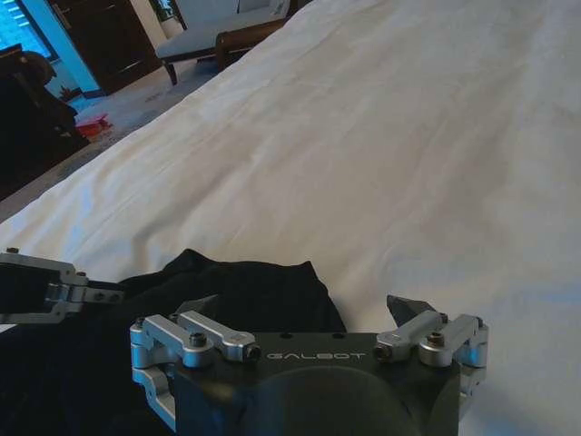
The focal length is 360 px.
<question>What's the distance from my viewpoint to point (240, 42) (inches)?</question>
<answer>about 60.6 in</answer>
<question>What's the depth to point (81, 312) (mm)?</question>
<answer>about 237 mm</answer>
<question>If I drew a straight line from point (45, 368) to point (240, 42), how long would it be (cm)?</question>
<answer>about 157.5 cm</answer>
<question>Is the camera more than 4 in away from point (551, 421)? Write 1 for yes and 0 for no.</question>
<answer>1</answer>
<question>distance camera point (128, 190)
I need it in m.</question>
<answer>about 0.476 m</answer>
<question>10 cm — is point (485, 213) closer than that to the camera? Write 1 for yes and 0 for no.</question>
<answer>0</answer>
